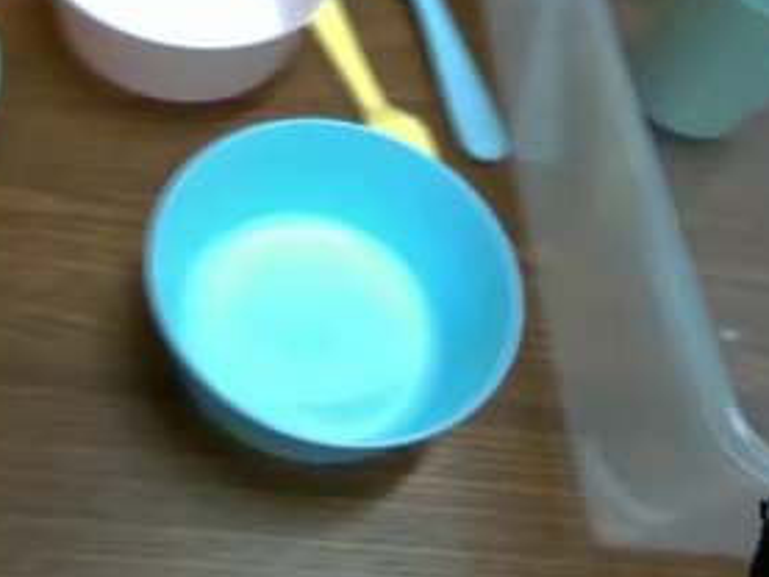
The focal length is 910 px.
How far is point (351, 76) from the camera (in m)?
0.396
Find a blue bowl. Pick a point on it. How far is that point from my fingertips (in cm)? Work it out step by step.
Where the fingertips would meet: at (312, 518), depth: about 9.5 cm
Blue bowl: at (334, 281), depth: about 32.8 cm
Ahead = object depth - fingertip depth = 32.8 - 9.5 = 23.3 cm
Right of the fingertips: about 0.6 cm
Down from the fingertips: about -0.4 cm
Distance = sqrt(ahead^2 + right^2 + down^2) = sqrt(23.3^2 + 0.6^2 + (-0.4)^2) = 23.3 cm
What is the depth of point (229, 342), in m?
0.308
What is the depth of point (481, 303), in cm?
30.3
